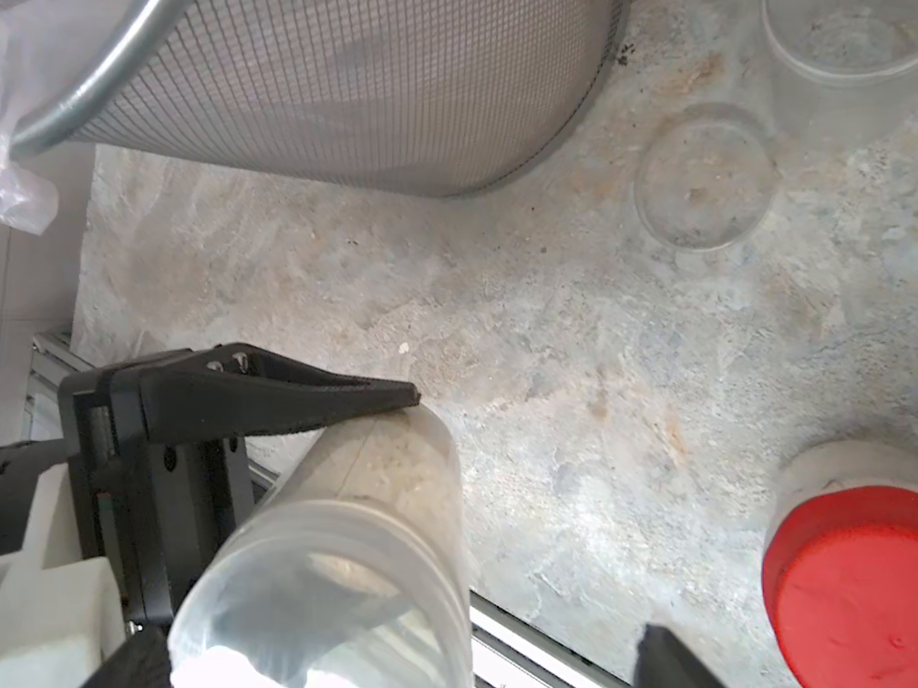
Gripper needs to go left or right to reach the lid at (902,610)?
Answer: right
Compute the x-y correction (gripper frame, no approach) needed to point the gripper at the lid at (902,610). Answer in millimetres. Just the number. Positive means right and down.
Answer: (154, 72)
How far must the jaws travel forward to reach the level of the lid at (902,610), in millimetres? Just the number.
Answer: 66
